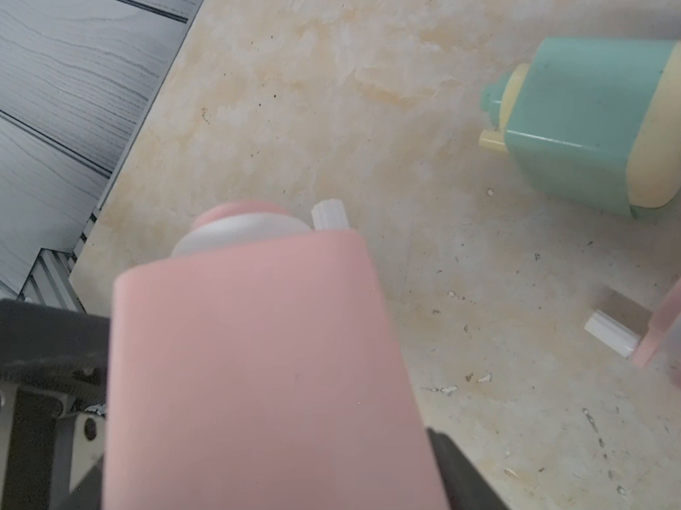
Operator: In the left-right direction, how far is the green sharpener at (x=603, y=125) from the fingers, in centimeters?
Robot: About 12.7 centimeters to the right.
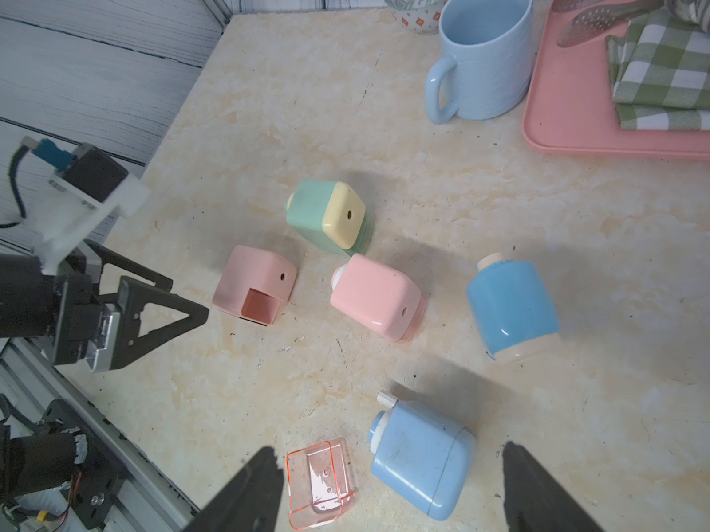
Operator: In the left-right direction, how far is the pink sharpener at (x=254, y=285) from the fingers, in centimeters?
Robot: About 15.6 centimeters to the left.
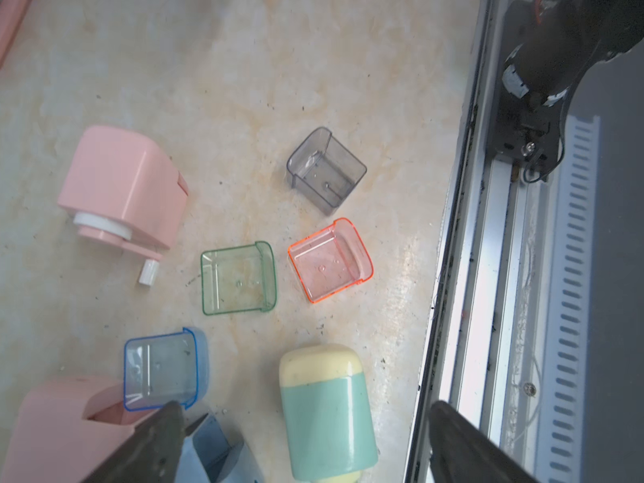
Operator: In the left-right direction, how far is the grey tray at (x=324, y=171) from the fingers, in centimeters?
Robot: About 2.6 centimeters to the right.
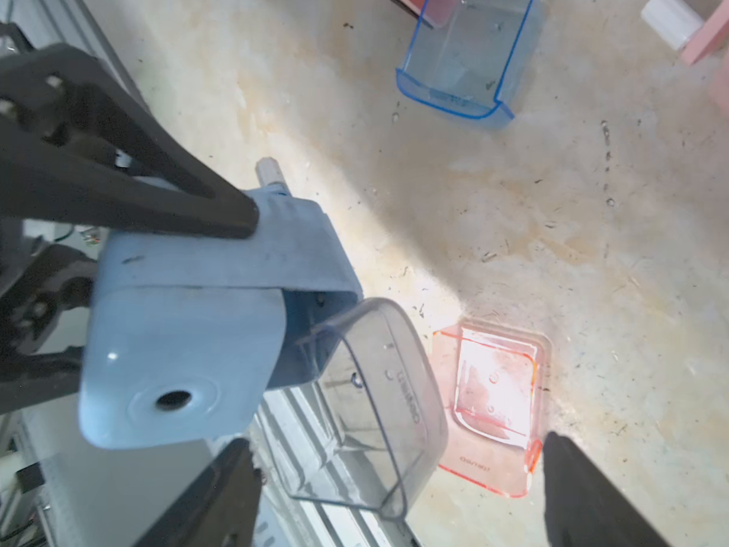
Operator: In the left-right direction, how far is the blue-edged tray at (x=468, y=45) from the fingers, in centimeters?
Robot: About 3.2 centimeters to the right.
